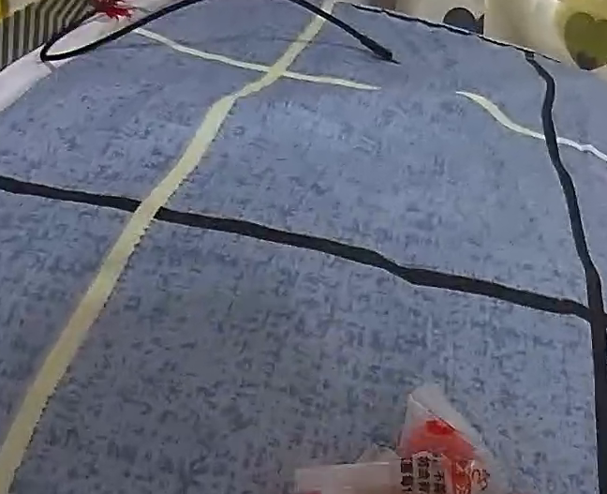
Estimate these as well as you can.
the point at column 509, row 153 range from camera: 276 millimeters
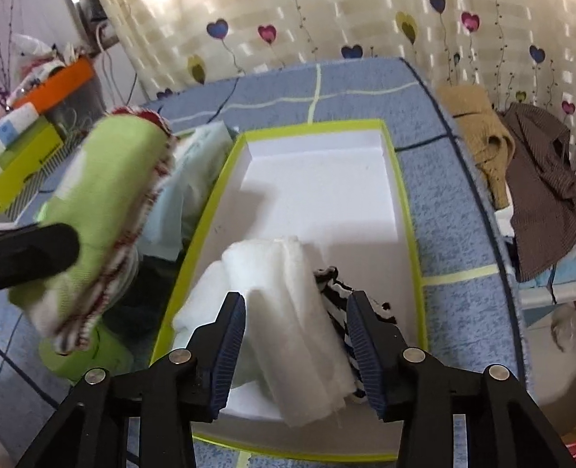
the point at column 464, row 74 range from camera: 523 millimeters
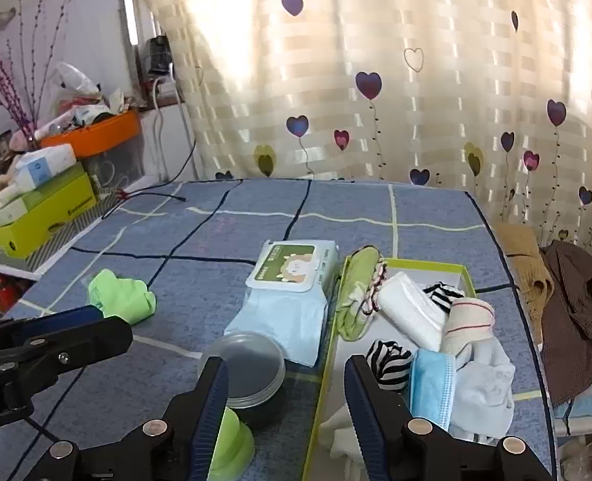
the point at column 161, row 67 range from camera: 762 millimeters
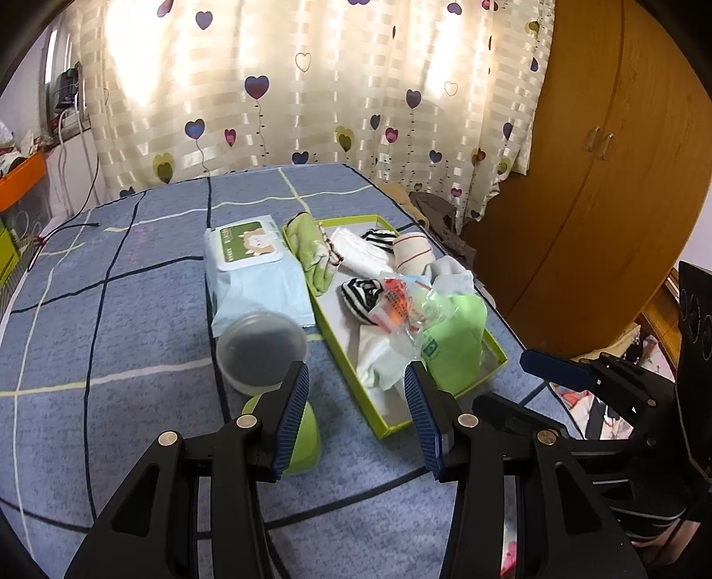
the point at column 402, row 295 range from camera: 228 millimeters
